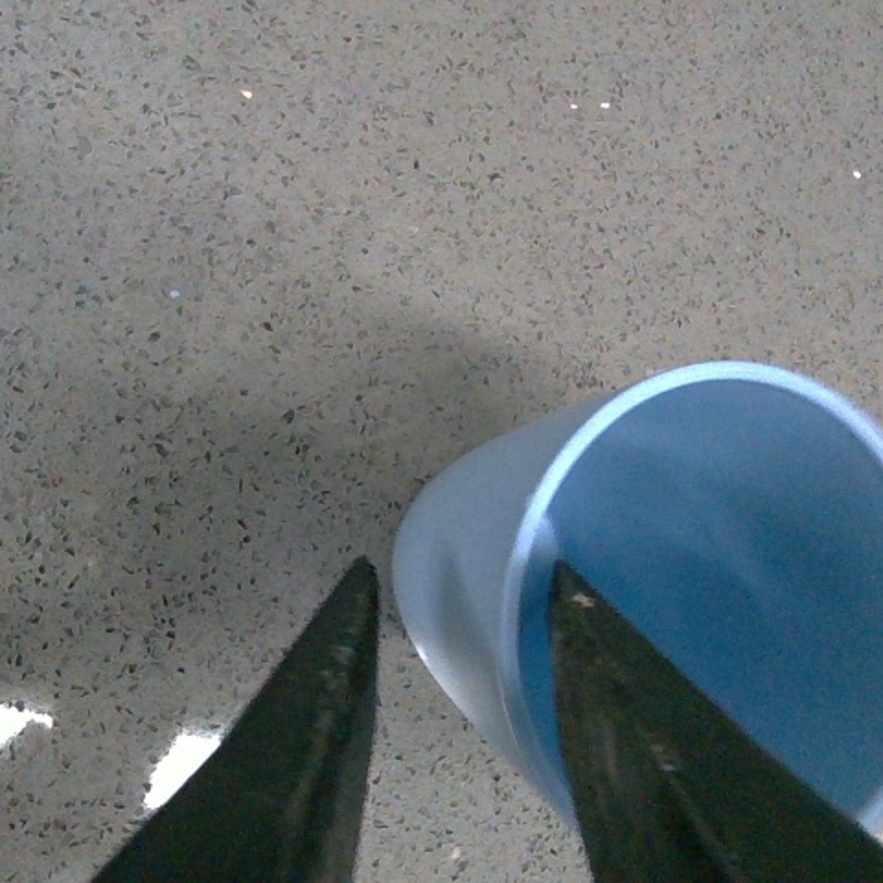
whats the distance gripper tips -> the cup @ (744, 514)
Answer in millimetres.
70

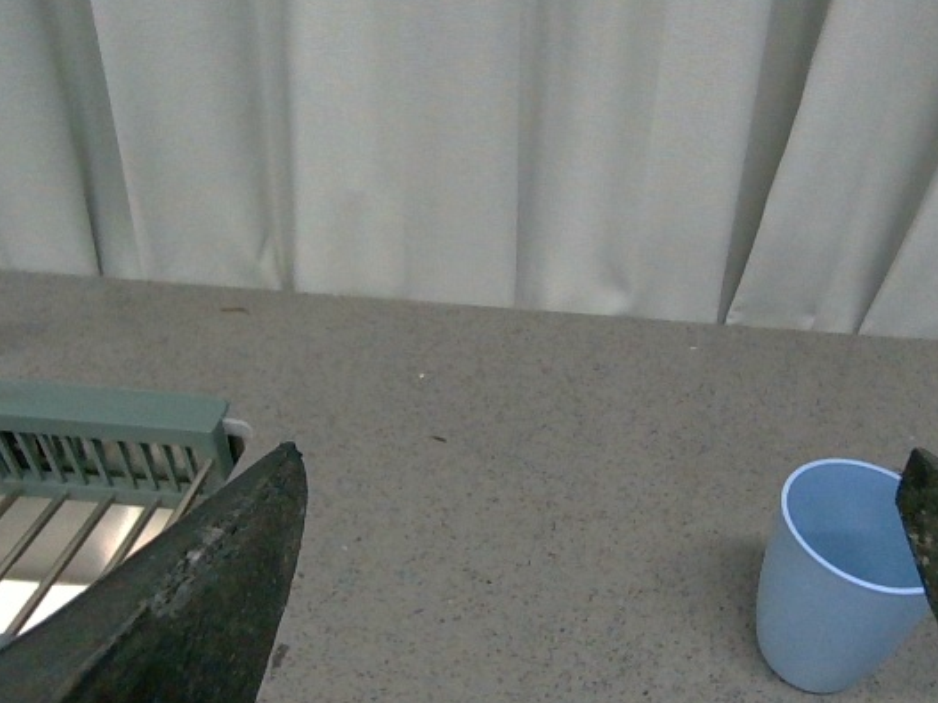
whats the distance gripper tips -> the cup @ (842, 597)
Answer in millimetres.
255

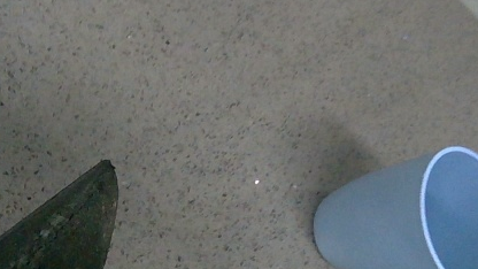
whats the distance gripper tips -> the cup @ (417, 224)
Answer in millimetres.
144

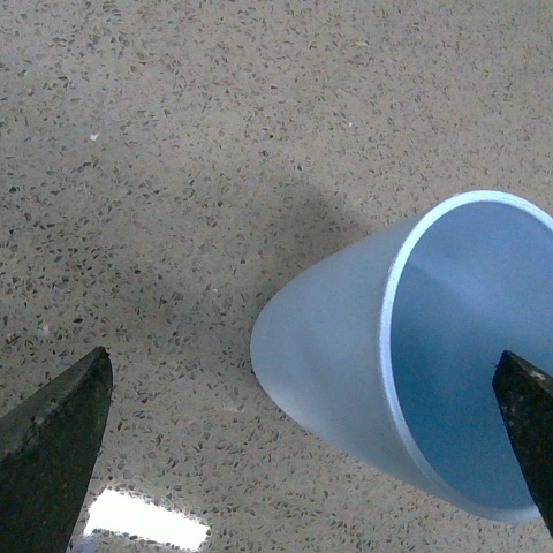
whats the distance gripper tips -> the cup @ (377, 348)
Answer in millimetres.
17

